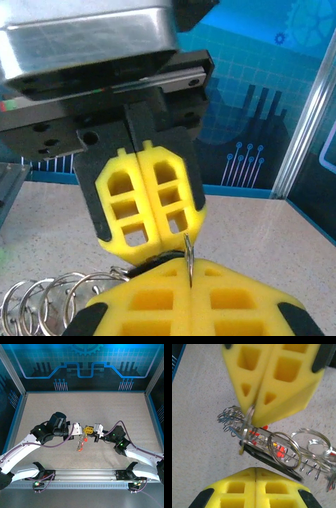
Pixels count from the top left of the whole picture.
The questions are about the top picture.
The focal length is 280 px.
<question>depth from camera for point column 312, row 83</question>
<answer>About 74.5 cm.</answer>
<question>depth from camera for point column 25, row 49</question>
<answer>About 6.4 cm.</answer>
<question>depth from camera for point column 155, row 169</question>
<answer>About 12.2 cm.</answer>
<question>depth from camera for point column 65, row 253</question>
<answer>About 44.7 cm.</answer>
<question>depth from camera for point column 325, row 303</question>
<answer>About 44.9 cm.</answer>
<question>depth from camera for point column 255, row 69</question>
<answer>About 70.1 cm.</answer>
